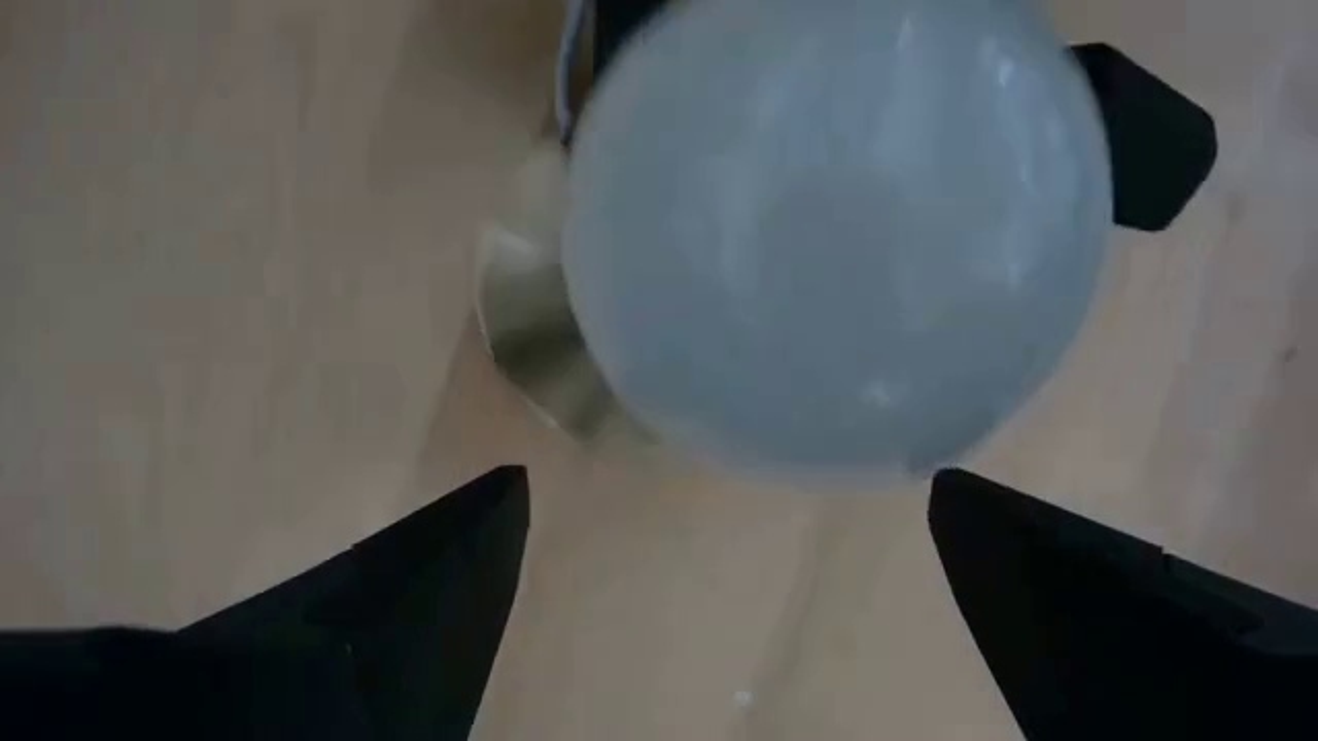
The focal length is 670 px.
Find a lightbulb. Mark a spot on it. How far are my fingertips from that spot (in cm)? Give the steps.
Where the fingertips would meet: at (725, 487), depth ≈ 10.9 cm
Lightbulb: at (833, 237), depth ≈ 6.9 cm
Forward = object depth - fingertip depth = 6.9 - 10.9 = -4.0 cm
Right of the fingertips ≈ 0.7 cm
Down from the fingertips ≈ -3.3 cm
Straight-line distance = √(forward² + right² + down²) = √((-4.0)² + 0.7² + (-3.3)²) = 5.2 cm
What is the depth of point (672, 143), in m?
0.07
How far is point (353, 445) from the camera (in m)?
0.20
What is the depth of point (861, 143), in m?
0.07
